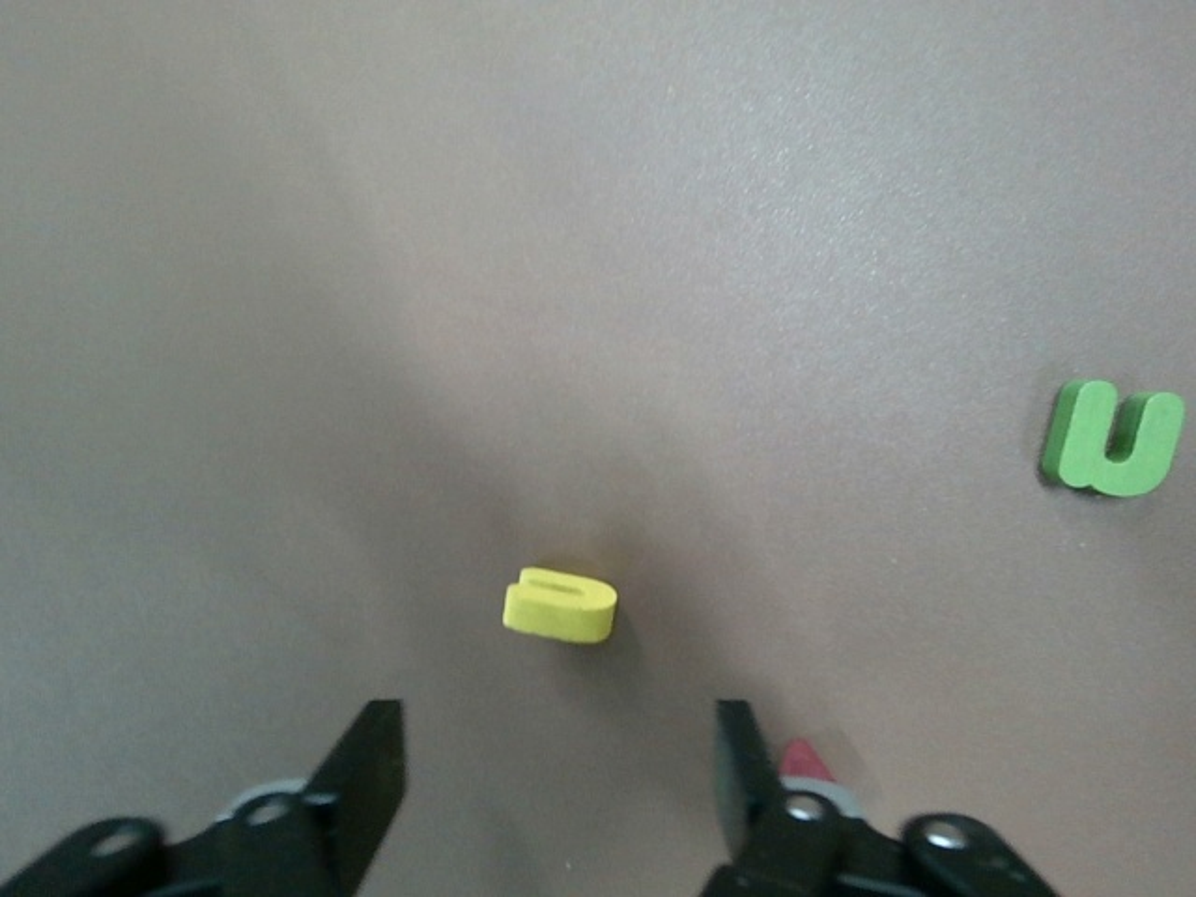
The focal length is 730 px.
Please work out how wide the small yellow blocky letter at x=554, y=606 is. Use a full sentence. In reality, the small yellow blocky letter at x=554, y=606 is 24 millimeters wide.
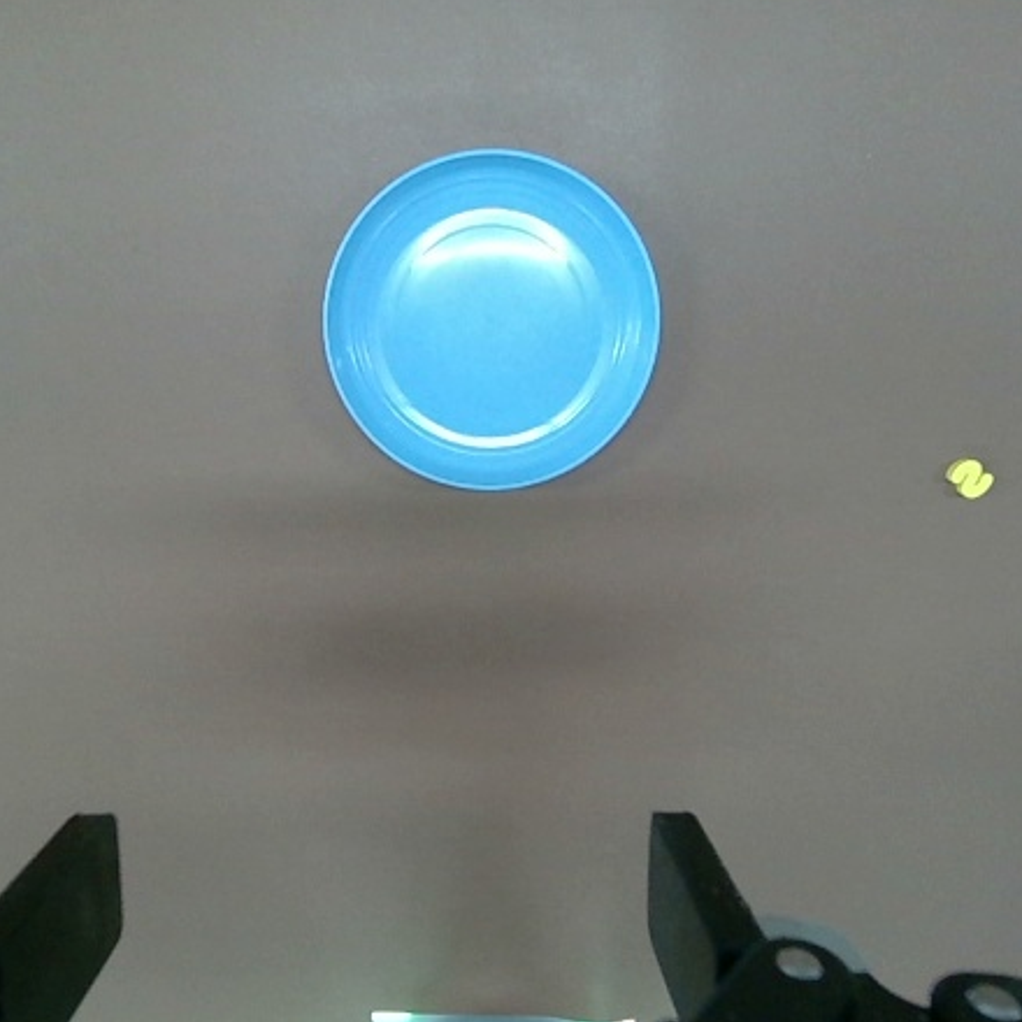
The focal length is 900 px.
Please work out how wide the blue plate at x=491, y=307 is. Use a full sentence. In reality, the blue plate at x=491, y=307 is 195 millimeters wide.
